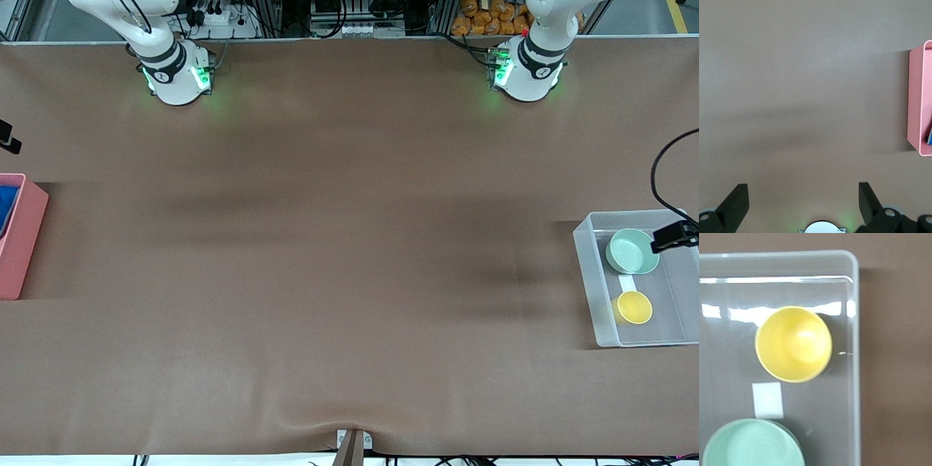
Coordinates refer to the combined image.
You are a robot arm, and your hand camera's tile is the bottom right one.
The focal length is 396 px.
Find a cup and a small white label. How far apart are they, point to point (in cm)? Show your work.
Cup: pixel (795, 344), depth ≈ 47.3 cm
Small white label: pixel (767, 401), depth ≈ 49.7 cm
Difference across the image ≈ 7.9 cm
Depth difference = 49.7 - 47.3 = 2.4 cm
Total distance = √(difference across the image² + depth difference²) = √(7.9² + 2.4²) = 8.3 cm
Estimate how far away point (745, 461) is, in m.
0.507
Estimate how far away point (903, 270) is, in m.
0.468
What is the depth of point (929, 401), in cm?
49.0
